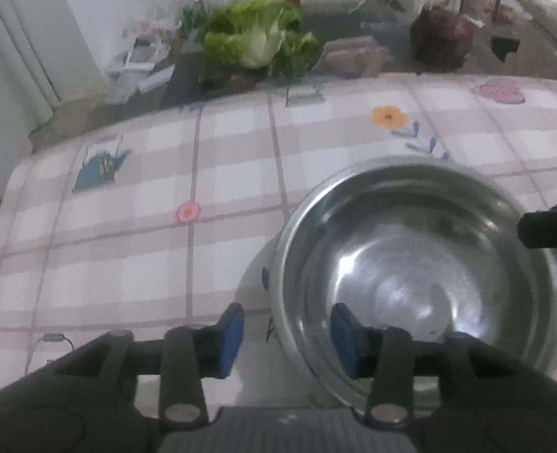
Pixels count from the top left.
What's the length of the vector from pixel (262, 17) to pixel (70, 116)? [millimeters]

1277 mm

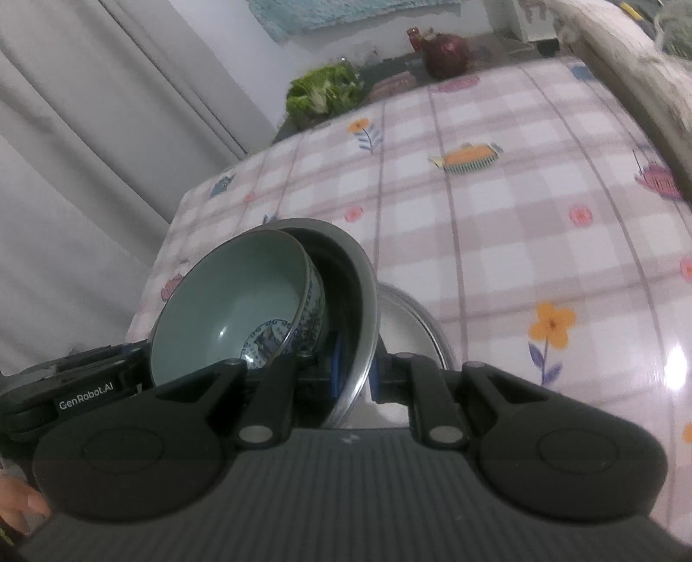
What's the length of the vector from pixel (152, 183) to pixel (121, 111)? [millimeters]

421 mm

